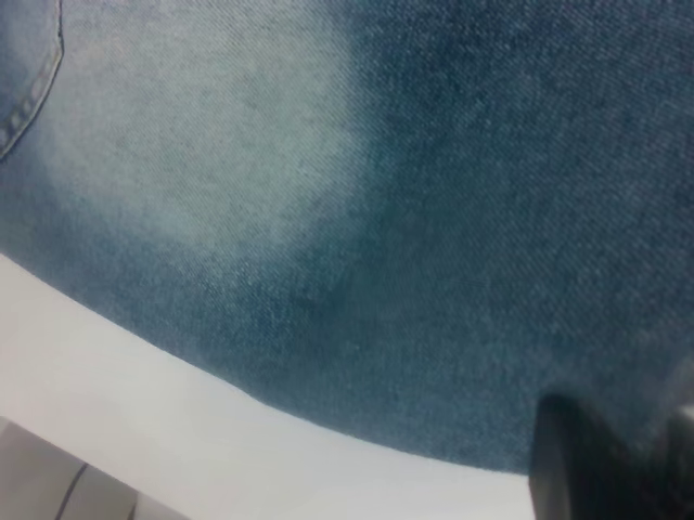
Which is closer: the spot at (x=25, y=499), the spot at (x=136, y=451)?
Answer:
the spot at (x=136, y=451)
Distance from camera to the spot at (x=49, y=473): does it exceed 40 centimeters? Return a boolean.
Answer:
true
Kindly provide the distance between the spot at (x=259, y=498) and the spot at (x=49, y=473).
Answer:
~59.0 centimeters
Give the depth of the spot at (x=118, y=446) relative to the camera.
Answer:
~31.3 centimeters
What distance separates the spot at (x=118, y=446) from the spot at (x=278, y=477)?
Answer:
~8.7 centimeters
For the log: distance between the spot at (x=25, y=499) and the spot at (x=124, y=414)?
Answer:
~53.0 centimeters
